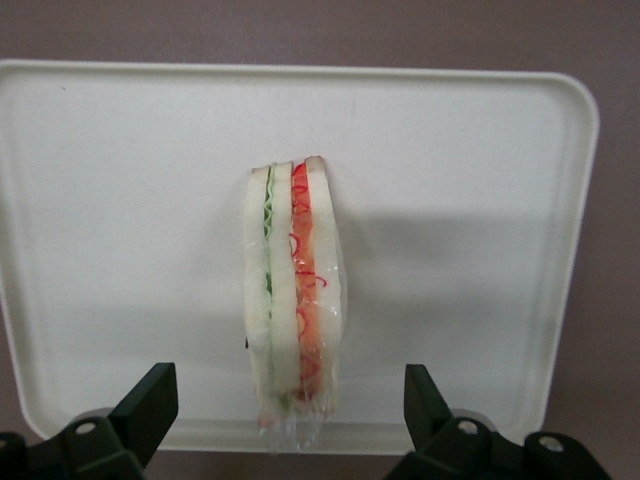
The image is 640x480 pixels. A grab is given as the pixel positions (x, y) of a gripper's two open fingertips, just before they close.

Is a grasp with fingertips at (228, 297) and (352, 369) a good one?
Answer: Yes

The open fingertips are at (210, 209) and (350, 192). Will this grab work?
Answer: No

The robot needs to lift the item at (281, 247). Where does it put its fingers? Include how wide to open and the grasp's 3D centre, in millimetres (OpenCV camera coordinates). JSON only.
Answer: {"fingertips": [[233, 307], [363, 293]], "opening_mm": 70, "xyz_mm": [-13, 30, 208]}

